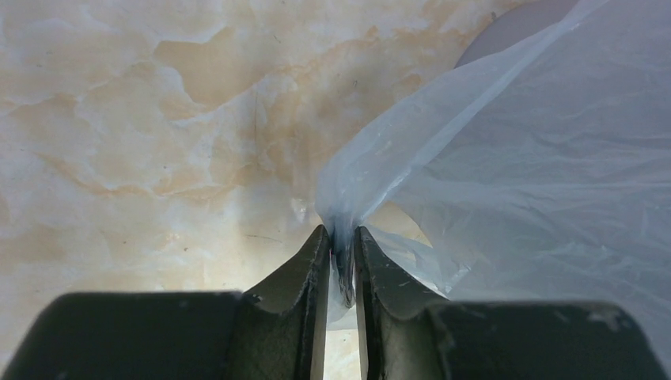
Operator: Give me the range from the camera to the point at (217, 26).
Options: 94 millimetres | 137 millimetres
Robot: 137 millimetres
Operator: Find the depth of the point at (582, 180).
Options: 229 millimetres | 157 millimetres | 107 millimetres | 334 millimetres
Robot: 229 millimetres
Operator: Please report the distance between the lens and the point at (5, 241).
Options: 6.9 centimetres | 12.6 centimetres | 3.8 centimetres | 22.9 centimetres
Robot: 12.6 centimetres
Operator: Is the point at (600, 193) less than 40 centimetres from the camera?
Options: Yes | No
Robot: Yes
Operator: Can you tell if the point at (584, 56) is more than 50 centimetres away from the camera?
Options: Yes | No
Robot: No
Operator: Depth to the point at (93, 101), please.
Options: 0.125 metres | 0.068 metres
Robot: 0.125 metres
